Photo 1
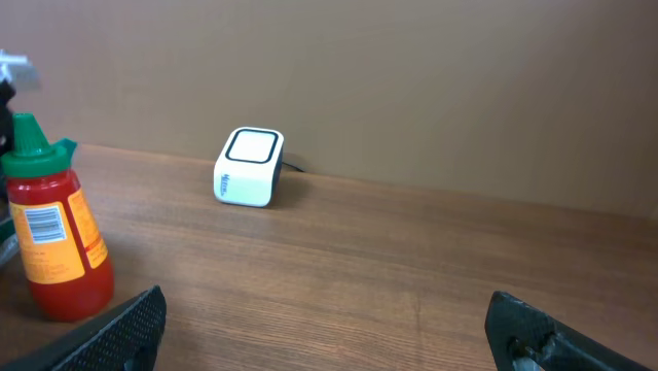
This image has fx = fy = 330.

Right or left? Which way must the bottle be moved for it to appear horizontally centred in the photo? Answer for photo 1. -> Right.
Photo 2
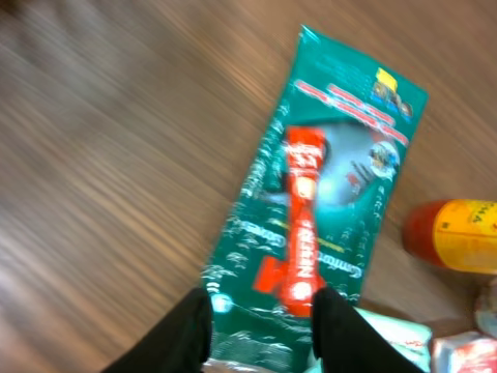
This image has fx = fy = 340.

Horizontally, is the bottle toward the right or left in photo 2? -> Right.
